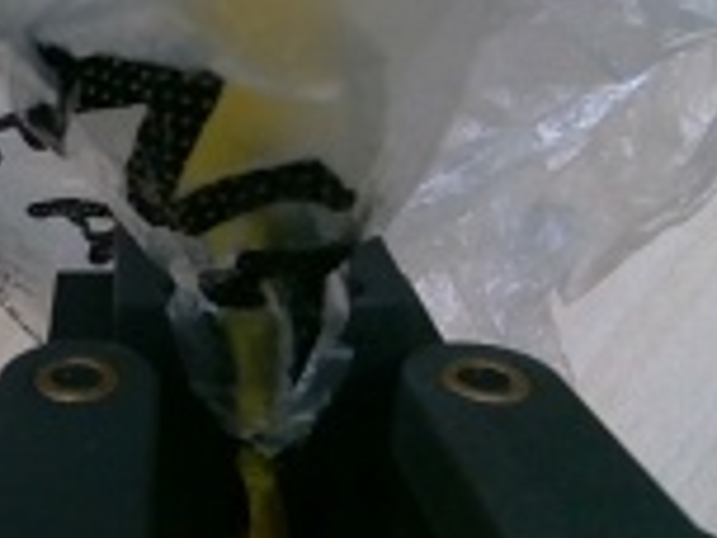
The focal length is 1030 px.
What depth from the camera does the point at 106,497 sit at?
0.202 feet

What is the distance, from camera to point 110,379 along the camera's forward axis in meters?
0.074

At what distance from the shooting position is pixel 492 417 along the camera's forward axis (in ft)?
0.245

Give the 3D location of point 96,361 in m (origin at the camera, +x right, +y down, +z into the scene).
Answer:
(-0.020, 0.007, 0.076)

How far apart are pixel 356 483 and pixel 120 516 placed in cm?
2.9

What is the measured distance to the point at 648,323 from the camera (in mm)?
228

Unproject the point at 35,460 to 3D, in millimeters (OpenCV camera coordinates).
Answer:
(-21, 12, 64)

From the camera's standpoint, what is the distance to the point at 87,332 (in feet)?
0.289

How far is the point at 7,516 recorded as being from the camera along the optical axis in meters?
0.059

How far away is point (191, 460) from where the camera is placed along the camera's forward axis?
3.27 inches

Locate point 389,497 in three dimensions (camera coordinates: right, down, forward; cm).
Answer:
(0.2, 1.8, 8.5)

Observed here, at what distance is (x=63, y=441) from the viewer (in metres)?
0.066

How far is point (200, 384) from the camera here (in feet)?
0.273
